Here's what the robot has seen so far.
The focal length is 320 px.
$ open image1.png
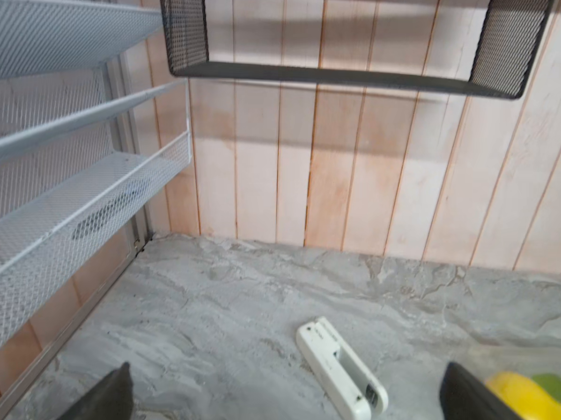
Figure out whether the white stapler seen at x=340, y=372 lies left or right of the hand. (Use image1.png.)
right
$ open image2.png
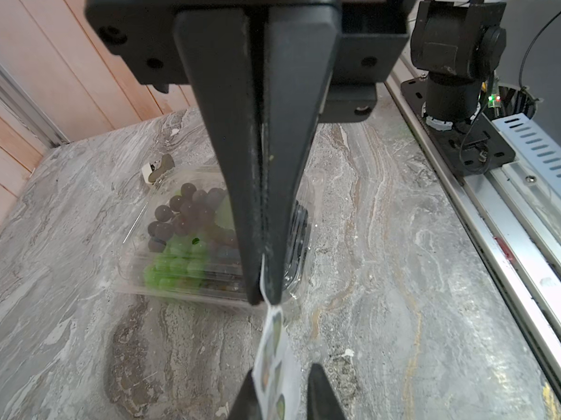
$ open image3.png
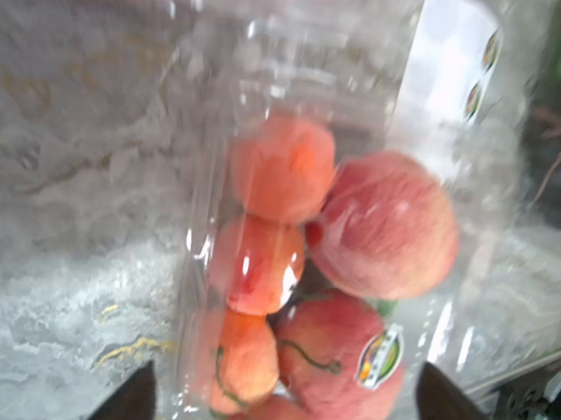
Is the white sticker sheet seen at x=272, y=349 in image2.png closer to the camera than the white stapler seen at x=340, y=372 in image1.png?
Yep.
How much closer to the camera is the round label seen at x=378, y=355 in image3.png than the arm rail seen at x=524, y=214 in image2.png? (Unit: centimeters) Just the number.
17
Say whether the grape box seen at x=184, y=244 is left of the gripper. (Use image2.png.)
Yep.
